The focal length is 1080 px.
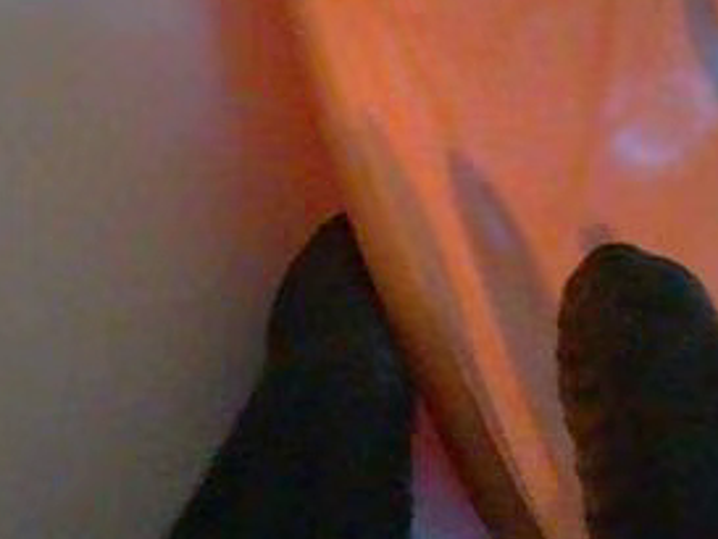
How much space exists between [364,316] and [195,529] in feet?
0.073

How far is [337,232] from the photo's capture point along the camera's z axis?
90 millimetres

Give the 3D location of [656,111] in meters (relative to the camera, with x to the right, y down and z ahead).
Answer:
(0.054, -0.028, 0.192)

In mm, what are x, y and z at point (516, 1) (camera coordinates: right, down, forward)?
(24, -40, 160)

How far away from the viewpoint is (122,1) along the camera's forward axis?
0.099m

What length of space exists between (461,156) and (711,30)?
11.0cm

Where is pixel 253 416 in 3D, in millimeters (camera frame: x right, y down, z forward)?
(-7, 10, 72)

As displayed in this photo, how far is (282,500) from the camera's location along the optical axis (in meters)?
0.066

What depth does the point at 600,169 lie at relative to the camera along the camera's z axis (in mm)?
167

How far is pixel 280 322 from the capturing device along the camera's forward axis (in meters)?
0.082

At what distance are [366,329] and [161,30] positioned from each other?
3.9 cm

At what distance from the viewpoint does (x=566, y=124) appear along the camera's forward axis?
0.533 feet

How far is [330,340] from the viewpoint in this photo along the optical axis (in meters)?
0.078

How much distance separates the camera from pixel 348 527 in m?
0.066

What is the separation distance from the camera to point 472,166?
13.5cm
